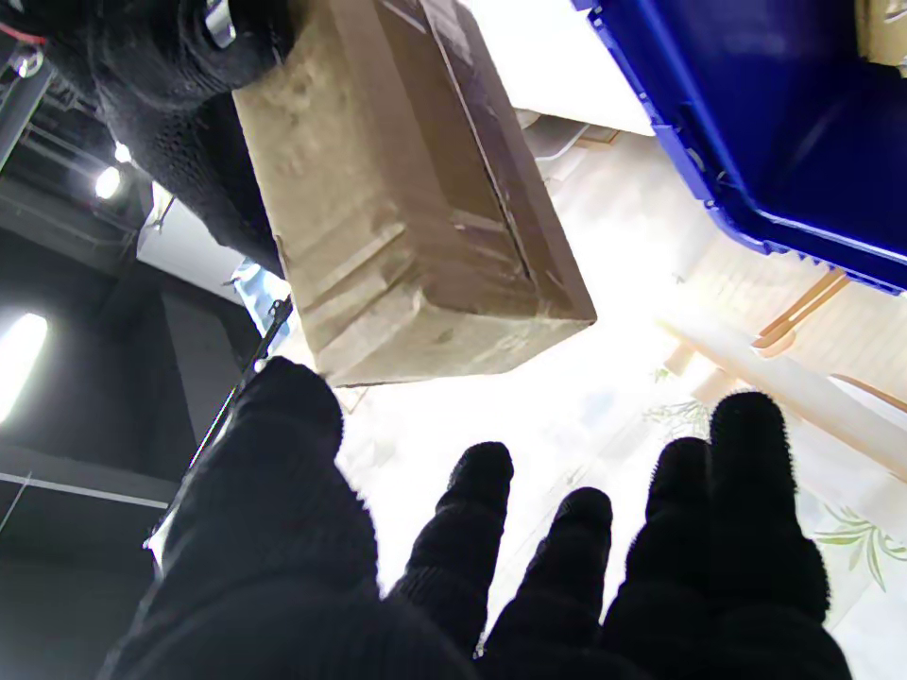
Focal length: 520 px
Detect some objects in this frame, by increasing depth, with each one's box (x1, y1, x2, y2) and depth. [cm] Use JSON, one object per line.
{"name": "wooden chair", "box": [751, 269, 850, 359], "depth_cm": 61.3}
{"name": "fluorescent light", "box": [94, 167, 121, 200], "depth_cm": 440.4}

